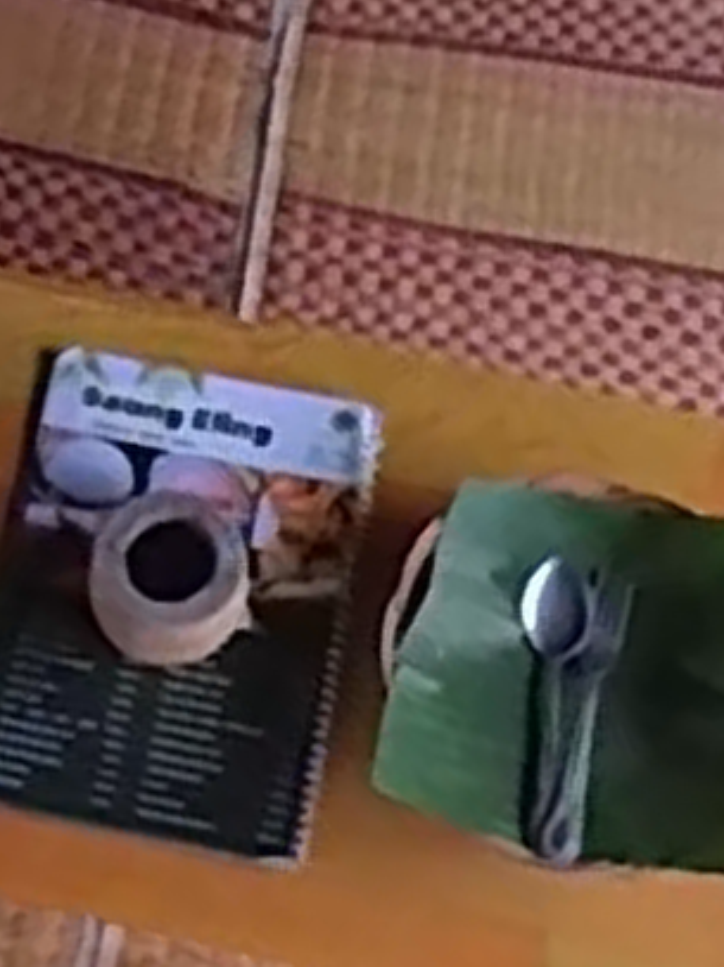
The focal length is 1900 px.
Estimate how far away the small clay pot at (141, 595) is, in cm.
114.7
